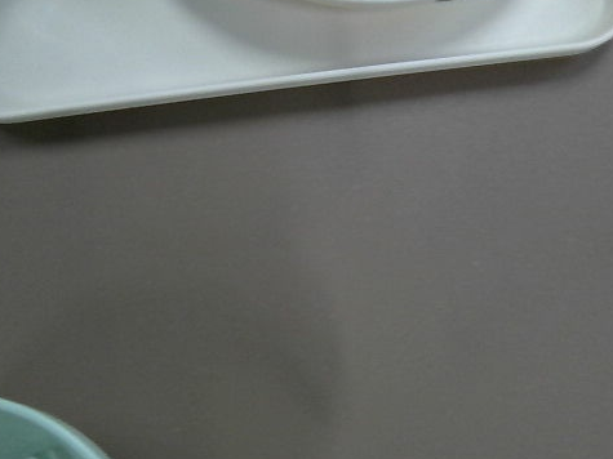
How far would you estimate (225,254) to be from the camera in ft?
0.81

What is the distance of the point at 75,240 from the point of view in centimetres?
24.6

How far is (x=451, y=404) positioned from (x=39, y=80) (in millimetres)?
220

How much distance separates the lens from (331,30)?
0.27 meters

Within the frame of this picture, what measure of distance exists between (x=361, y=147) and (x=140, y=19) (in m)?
0.11

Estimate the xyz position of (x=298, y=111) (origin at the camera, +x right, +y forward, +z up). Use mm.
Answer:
(-3, 261, 51)

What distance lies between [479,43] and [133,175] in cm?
16.1

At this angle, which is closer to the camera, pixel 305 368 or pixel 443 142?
pixel 305 368

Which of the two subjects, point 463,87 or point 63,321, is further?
point 463,87

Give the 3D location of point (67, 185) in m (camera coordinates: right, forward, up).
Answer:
(-0.101, 0.251, 0.019)

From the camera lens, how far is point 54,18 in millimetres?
264

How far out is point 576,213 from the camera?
0.841ft

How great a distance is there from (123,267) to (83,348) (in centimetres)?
3.6

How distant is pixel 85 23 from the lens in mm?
264

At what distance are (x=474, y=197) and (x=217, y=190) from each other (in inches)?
4.29

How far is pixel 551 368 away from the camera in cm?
24.3

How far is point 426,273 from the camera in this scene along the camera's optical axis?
0.816 ft

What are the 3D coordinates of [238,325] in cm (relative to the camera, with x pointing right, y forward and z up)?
(-2.8, 24.2, -3.9)

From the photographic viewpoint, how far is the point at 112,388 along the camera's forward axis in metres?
0.23

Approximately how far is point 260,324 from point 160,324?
41 millimetres

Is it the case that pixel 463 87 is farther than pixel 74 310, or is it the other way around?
pixel 463 87
